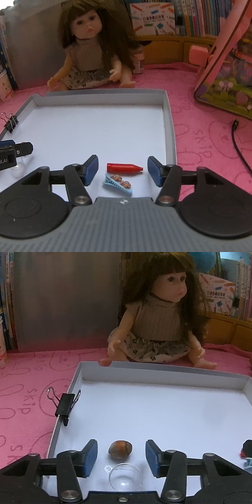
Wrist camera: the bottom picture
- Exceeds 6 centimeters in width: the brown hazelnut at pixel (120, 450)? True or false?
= False.
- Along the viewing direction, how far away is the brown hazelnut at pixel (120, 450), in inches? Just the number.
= 6.7
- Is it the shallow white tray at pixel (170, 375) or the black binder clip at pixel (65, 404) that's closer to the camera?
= black binder clip
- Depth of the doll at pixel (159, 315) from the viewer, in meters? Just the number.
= 0.286
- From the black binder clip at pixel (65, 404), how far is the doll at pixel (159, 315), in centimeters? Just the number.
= 22.5
